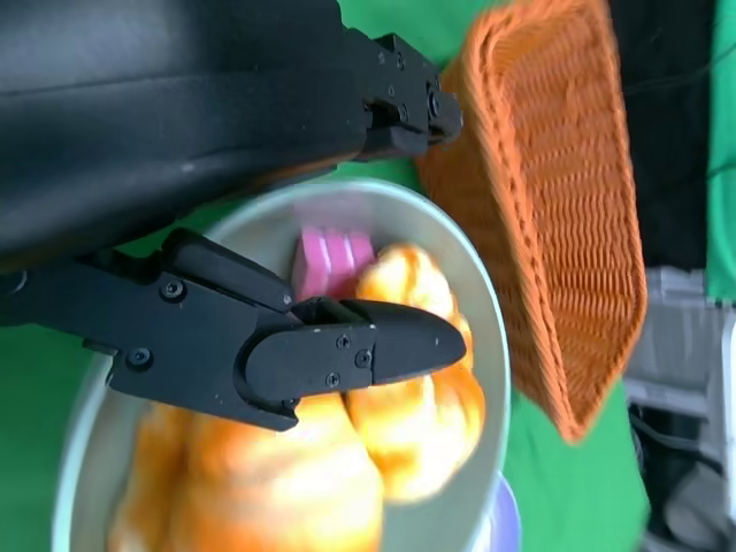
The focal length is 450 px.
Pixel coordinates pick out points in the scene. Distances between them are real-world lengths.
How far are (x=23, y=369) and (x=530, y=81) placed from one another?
0.389m

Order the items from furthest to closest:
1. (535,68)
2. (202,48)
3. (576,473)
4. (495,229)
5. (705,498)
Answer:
(705,498)
(576,473)
(535,68)
(495,229)
(202,48)

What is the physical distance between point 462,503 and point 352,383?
16.3cm

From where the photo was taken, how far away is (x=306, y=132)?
0.251ft

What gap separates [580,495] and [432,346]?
0.543m

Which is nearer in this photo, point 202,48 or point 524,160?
point 202,48

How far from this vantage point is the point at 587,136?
384 millimetres

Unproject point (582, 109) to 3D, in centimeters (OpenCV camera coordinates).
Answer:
(17.4, -14.1, 37.7)

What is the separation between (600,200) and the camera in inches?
15.74

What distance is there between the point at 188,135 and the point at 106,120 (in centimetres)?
1.0

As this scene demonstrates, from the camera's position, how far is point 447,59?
1.095ft

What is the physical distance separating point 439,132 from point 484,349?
0.423 ft

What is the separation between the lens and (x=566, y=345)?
40.5 centimetres

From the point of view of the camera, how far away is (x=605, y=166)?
1.276 ft

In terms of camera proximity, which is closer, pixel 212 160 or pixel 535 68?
pixel 212 160

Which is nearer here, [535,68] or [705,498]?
[535,68]

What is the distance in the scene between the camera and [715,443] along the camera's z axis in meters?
1.053

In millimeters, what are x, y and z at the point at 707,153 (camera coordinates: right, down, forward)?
(550, -205, 740)

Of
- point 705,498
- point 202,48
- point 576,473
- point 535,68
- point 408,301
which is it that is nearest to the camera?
point 202,48

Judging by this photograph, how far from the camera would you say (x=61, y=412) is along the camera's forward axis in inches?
7.25

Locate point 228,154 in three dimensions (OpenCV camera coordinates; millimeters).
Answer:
(-22, -18, 67)

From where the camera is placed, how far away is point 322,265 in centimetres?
19.6

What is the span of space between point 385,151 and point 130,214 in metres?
0.076
